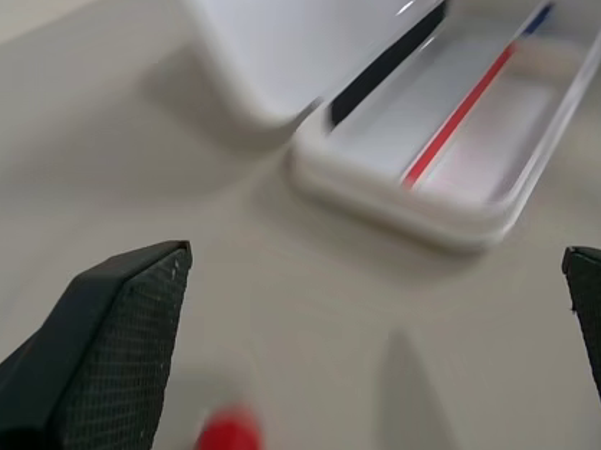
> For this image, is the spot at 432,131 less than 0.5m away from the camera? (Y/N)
Y
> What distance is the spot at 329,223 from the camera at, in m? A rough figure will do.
0.19m
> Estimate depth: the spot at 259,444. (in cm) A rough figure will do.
13cm
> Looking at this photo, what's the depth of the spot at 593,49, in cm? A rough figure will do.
25cm
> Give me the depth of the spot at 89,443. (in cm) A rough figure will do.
6cm
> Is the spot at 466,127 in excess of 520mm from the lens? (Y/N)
N
